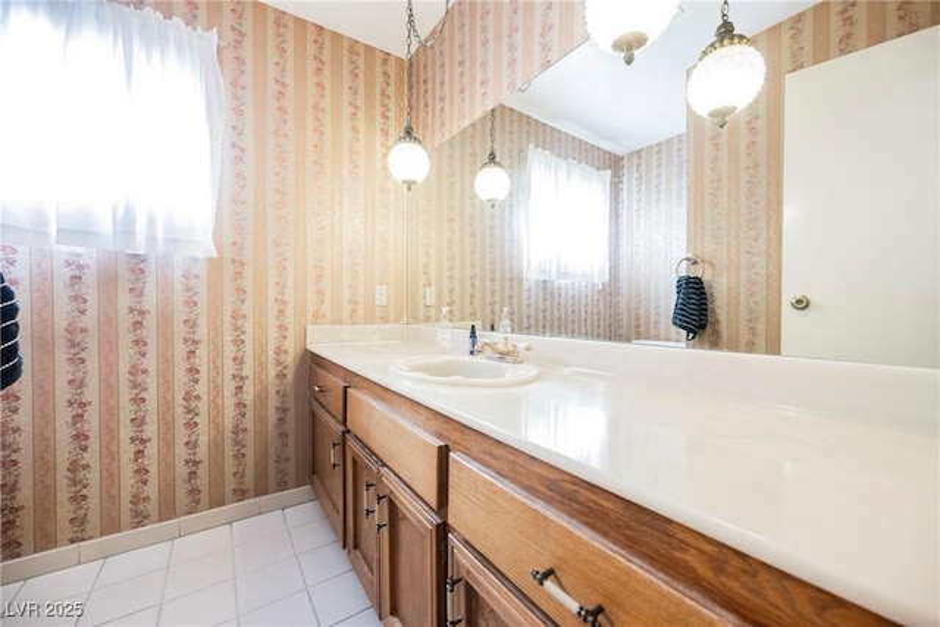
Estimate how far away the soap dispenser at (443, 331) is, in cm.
171.8
